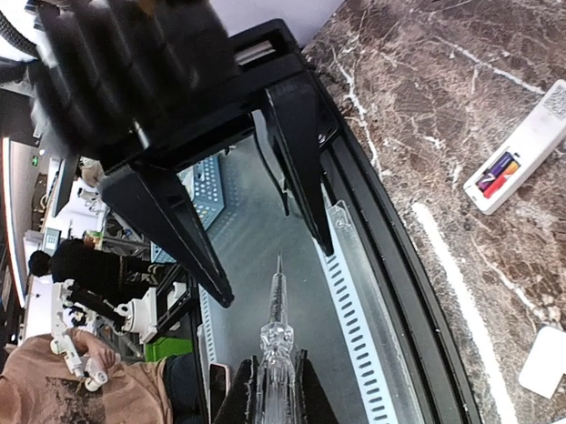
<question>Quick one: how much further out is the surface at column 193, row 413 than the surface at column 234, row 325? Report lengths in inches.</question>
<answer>9.0</answer>
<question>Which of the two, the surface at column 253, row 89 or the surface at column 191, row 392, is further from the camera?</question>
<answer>surface at column 191, row 392</answer>
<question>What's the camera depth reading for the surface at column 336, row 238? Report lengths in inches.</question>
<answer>15.8</answer>
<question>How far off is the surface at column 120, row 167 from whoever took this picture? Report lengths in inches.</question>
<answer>4.5</answer>
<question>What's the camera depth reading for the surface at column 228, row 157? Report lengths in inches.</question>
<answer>28.6</answer>
